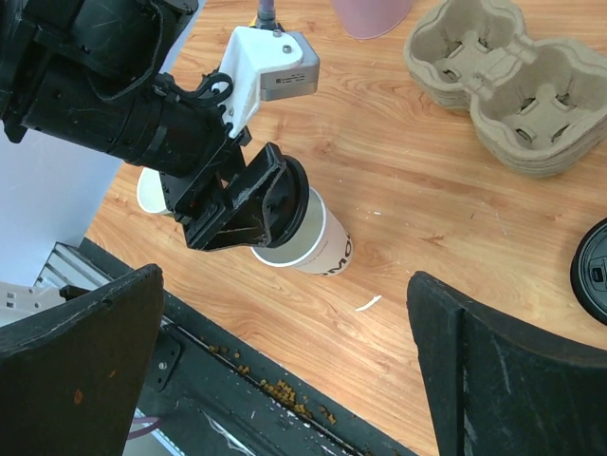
lens-to-lid @ (284, 203) distance (m):
0.35
less depth (the cup @ (324, 249) vs the spot at pixel (238, 397)):
cup @ (324, 249)
distance from camera to the spot at pixel (606, 156) (m):
0.39
depth order the spot at pixel (266, 406) vs the spot at pixel (311, 219) - farther:
spot at pixel (266, 406)
camera-to-spot at pixel (455, 37) distance (m):
0.45
more distant: the spot at pixel (358, 261) or the spot at pixel (543, 132):
spot at pixel (358, 261)
